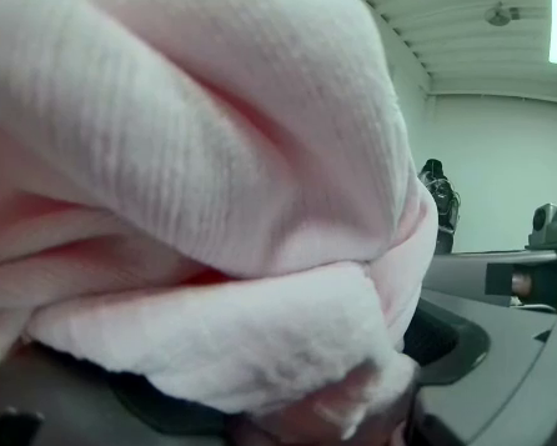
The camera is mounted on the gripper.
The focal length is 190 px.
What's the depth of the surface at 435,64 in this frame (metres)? roughly 1.492 metres
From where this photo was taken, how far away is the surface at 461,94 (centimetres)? roughly 152.6 centimetres
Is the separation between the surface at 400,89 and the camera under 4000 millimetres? yes
